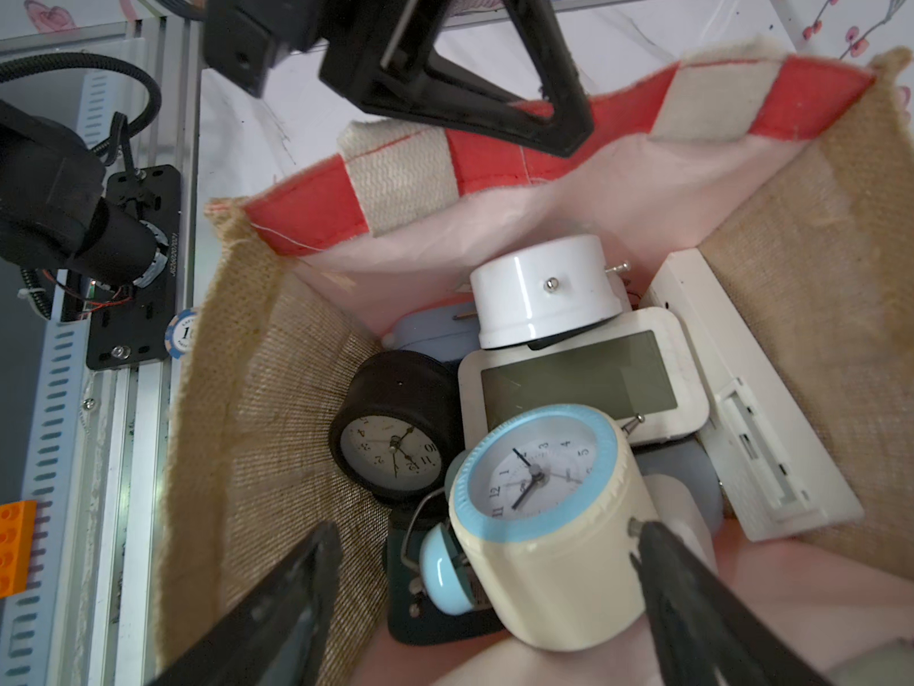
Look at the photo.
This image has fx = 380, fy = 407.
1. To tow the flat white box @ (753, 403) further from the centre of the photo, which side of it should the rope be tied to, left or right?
Right.
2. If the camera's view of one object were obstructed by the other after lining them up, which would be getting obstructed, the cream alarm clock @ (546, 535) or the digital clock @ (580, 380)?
The digital clock.
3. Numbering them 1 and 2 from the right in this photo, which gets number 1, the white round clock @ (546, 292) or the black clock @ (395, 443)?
The white round clock.
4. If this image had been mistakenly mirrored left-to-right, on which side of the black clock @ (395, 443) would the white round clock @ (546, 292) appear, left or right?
Left.
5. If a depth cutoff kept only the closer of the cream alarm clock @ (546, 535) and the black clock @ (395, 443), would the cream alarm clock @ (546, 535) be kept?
Yes.
